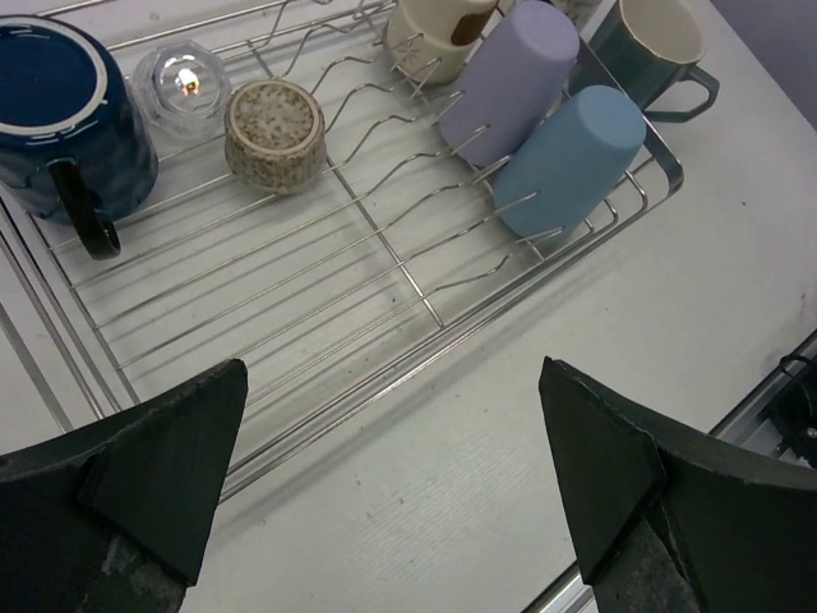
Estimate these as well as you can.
<question>How far do the arm's fingertips sit from the teal cup at (647, 41) in m?</question>
<answer>About 0.431 m.</answer>
<question>How far forward along the tool axis does the speckled beige cup at (273, 120) sit relative to the gripper's fingertips in m?</question>
<answer>About 0.235 m.</answer>
<question>Question for the scene: gripper goes 0.35 m ahead in its facing direction — is the dark blue cup at (78, 153) still beyond it? Write 1 for yes and 0 for no.</question>
<answer>0</answer>
<question>Sideways distance, fingertips to the dark blue cup at (78, 153) in m?</question>
<answer>0.166 m to the left.</answer>
<question>am I lined up on the speckled beige cup at (273, 120) to within 0.046 m
Write 1 for yes and 0 for no.</question>
<answer>0</answer>
